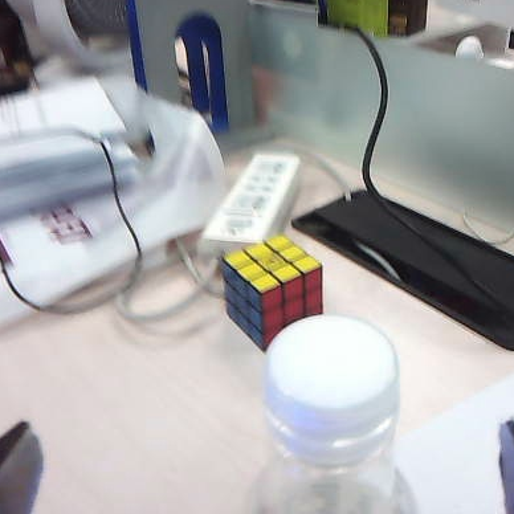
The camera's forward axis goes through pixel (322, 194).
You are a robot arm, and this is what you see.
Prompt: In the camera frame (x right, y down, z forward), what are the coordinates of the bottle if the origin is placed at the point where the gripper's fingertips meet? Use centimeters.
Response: (1.1, 1.2, 7.6)

